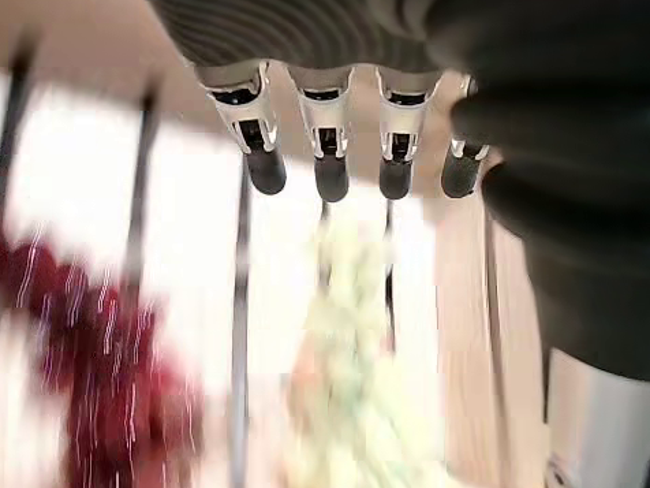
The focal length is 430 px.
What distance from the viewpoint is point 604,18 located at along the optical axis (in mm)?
46

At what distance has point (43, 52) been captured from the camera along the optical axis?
33.0 centimetres

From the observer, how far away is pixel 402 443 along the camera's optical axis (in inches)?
12.98

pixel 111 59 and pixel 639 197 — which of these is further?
pixel 111 59

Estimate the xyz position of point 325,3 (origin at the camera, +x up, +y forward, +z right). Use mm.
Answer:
(37, 71, 0)

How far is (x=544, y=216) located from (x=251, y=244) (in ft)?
1.053

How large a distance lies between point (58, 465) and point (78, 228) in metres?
0.155

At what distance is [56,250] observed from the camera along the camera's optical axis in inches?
12.07

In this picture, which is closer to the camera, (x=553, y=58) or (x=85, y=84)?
(x=553, y=58)

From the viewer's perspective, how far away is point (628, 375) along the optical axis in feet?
0.219

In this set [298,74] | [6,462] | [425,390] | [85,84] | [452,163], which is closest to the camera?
[298,74]

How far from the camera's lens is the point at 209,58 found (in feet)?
0.303

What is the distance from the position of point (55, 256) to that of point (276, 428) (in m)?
0.203

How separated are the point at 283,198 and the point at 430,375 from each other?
240 mm

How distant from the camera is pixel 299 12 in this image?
0.075 m

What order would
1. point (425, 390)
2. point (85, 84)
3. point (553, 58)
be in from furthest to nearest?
point (425, 390) > point (85, 84) > point (553, 58)

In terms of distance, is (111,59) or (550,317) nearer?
(550,317)

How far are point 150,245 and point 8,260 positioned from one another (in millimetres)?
83

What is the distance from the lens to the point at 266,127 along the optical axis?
138mm

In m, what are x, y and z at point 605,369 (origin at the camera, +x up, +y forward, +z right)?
(-0.022, 0.069, 0.049)

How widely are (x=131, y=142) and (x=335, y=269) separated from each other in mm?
190

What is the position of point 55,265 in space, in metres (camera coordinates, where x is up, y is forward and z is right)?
(-0.016, 0.304, -0.178)

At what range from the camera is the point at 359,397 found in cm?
33.9
